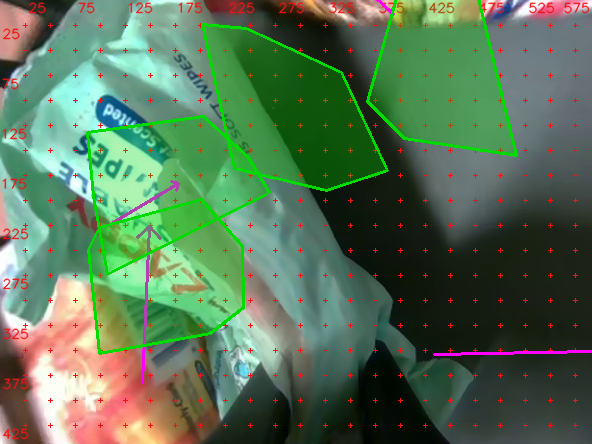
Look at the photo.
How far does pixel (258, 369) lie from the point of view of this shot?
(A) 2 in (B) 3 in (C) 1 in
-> B
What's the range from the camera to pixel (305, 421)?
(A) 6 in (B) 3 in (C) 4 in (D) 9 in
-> B
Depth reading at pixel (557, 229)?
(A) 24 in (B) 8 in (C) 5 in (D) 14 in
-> C
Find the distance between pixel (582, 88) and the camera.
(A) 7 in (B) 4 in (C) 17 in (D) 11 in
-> B
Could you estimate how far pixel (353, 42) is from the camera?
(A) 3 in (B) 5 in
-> B
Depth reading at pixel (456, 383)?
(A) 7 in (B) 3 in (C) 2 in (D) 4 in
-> D
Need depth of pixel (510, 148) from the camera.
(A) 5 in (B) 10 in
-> A
